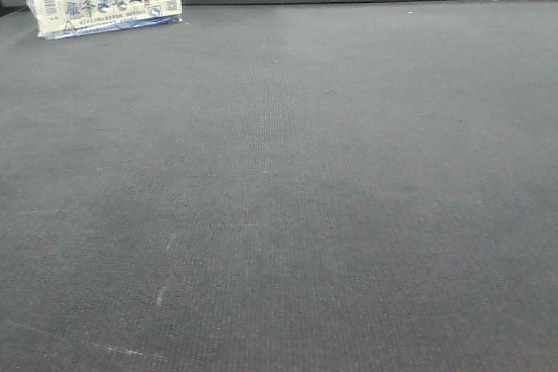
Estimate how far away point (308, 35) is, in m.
0.787
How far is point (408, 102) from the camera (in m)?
0.526
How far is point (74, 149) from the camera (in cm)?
43.3
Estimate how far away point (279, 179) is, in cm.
38.2
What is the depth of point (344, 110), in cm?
50.9
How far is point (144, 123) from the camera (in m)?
0.478
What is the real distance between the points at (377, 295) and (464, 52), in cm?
52.4
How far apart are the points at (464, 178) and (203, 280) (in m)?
0.217
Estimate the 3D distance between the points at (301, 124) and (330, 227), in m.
0.170
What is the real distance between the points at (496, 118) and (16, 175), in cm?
42.9
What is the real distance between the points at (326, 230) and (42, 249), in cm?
17.5
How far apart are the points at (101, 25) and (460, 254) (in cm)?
71.7
